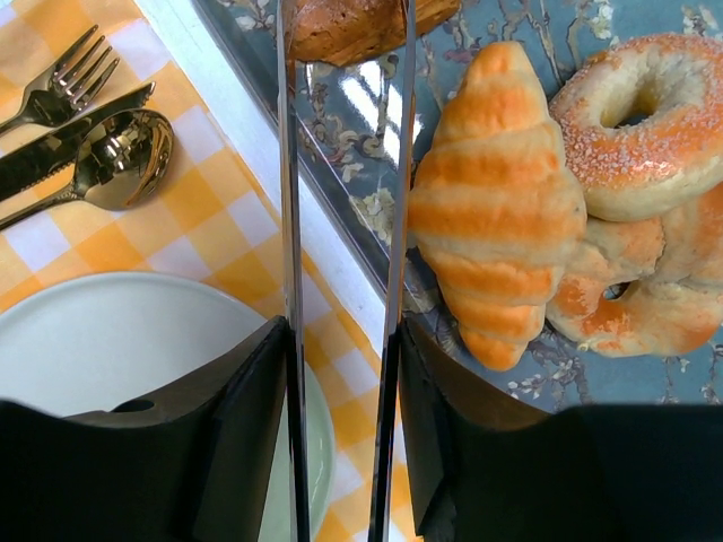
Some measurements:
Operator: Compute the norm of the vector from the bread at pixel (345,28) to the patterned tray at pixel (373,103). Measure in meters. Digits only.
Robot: 0.038
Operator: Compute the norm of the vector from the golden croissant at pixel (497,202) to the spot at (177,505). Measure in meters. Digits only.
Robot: 0.152
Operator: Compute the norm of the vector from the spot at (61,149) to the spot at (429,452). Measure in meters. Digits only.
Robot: 0.241
